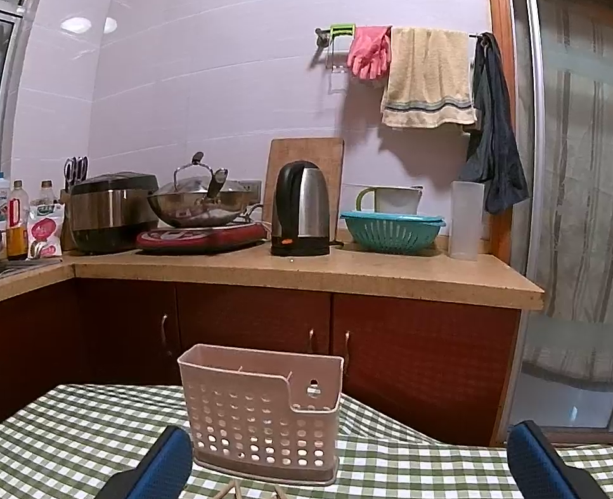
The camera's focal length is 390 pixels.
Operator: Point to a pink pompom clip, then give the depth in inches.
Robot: Pink pompom clip not visible.
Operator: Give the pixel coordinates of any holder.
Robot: column 263, row 423
